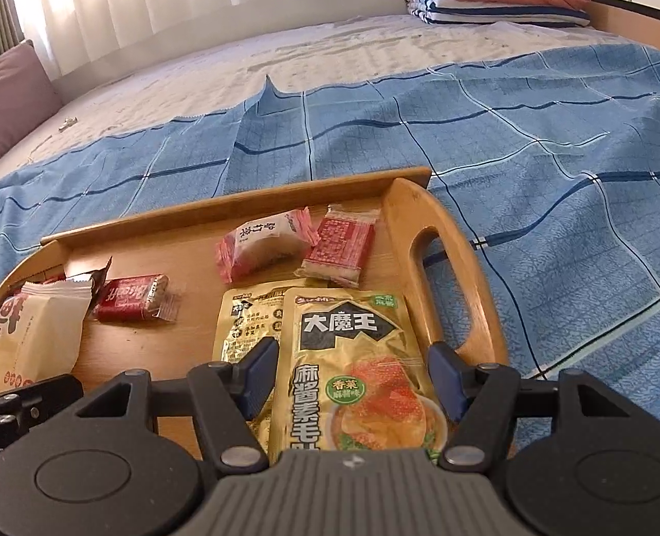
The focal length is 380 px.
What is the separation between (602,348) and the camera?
15.9 centimetres

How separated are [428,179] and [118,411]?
0.259m

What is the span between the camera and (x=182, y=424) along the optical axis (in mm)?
158

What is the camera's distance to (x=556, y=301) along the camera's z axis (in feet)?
0.607

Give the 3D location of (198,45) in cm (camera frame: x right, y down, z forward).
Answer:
(-52.4, -84.9, 124.1)

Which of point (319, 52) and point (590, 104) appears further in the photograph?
point (319, 52)

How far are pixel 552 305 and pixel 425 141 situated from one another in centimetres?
22.7

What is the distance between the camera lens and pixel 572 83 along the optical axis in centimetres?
43.6

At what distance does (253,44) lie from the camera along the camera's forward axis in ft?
3.481

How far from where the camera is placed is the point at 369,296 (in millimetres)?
207

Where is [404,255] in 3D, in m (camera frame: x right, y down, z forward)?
(0.044, -0.007, 0.226)

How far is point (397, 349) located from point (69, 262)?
11.96 inches

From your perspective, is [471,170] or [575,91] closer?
[471,170]

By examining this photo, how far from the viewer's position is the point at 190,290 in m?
0.242

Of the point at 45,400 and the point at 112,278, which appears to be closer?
the point at 45,400

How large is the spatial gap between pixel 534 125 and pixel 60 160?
0.759 m

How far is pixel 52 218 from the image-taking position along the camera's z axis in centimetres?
38.9

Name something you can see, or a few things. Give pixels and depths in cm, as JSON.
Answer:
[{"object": "red cracker packet", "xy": [341, 246], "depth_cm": 23.8}, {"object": "red biscuit packet", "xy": [133, 297], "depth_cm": 23.1}, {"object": "yellow-green snack pouch", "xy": [353, 368], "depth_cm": 15.5}, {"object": "gold pouch", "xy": [246, 328], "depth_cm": 20.3}]
